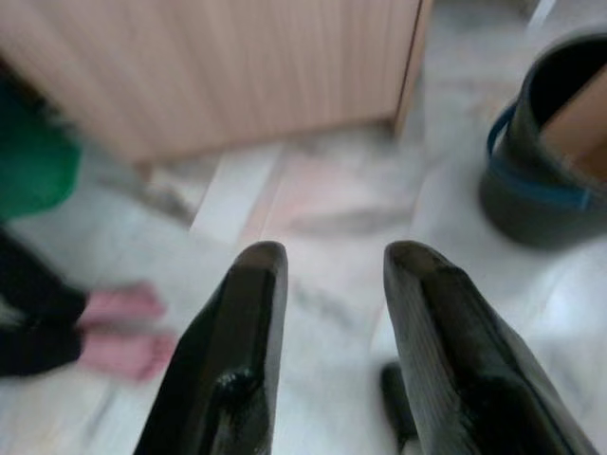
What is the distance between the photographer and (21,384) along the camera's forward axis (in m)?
0.736

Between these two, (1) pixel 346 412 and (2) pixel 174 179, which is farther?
(2) pixel 174 179

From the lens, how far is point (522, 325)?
687 mm

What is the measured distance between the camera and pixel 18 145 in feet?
2.546

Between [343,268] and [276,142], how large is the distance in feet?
1.055

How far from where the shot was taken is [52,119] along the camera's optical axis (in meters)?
0.882

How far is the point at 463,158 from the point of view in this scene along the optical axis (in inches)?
32.50

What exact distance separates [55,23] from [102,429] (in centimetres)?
65.6

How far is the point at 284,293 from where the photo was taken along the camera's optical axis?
0.286ft

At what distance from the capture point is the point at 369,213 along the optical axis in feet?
2.612

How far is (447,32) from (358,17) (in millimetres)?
517

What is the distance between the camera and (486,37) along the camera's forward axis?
90.0 centimetres

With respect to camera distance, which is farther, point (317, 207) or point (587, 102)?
point (317, 207)

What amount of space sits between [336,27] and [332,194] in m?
0.357

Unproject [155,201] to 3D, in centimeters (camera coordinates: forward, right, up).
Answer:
(84.1, -33.4, 4.9)

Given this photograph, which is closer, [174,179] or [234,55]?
[234,55]

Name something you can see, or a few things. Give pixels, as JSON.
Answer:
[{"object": "bin", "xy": [549, 153]}]

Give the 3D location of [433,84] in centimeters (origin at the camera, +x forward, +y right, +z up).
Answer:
(87.7, 29.1, 31.9)
